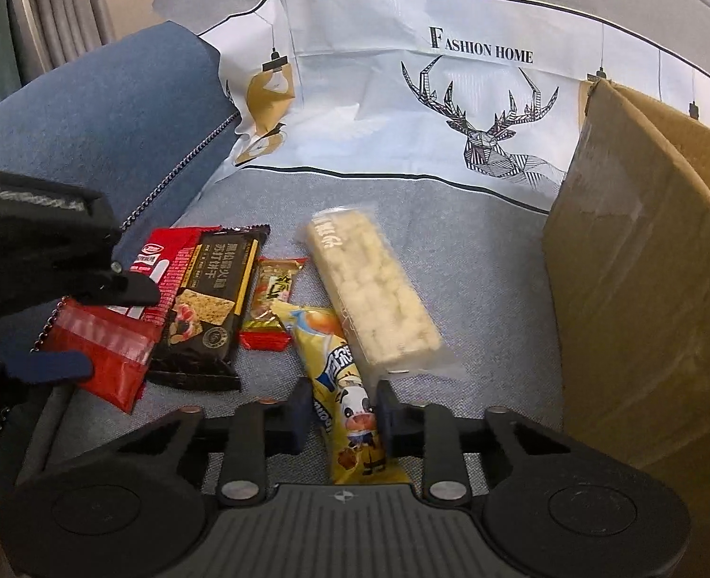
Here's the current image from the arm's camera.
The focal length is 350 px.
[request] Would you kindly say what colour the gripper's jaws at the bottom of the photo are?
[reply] The gripper's jaws are black.
[request] Compute the norm of the vector from the black cracker pack located at (x=209, y=305) to the yellow cow-print snack stick located at (x=344, y=390). Use cm. Number only.
[reply] 10.3
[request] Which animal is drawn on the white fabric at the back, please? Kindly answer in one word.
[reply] Deer
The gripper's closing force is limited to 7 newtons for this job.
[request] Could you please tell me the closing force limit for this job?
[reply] The closing force limit is 7 newtons.
[request] Who's farther from the camera here, the yellow cow-print snack stick located at (x=344, y=390) or the black cracker pack located at (x=209, y=305)?
[reply] black cracker pack
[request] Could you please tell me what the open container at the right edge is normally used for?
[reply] It is normally used for storing or shipping things.
[request] Measured from the camera, is the small red-and-yellow candy located at (x=273, y=300) farther than the deer-print cloth located at (x=443, y=92)? Answer yes or no.
[reply] no
